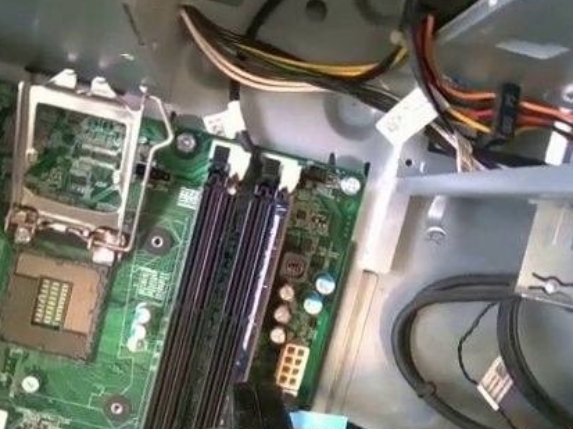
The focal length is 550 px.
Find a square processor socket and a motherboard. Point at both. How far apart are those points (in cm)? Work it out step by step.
Square processor socket: at (53, 301), depth ~ 23.5 cm
Motherboard: at (33, 274), depth ~ 23.1 cm
Difference in the image plane ~ 1.4 cm
Depth difference = 23.5 - 23.1 = 0.4 cm
Total distance = sqrt(difference in the image plane**2 + depth difference**2) = sqrt(1.4**2 + 0.4**2) = 1.5 cm
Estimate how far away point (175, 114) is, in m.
0.241
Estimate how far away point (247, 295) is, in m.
0.232
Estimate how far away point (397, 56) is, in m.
0.218
